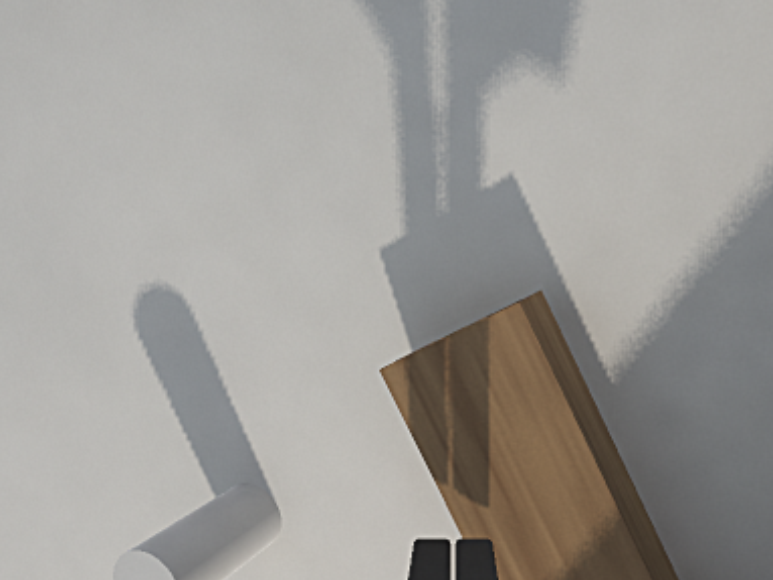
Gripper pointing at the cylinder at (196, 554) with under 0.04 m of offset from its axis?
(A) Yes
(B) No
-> (B)
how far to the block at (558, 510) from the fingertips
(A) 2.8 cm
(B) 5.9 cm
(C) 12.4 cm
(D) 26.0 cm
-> (A)
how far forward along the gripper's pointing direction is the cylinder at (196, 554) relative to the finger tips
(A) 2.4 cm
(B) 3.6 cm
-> (A)
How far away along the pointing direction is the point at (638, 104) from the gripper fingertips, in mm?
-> 7 mm
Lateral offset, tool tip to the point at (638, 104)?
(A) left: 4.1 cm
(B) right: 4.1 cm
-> (B)
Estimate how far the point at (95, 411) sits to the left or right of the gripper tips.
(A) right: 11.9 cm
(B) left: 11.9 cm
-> (B)
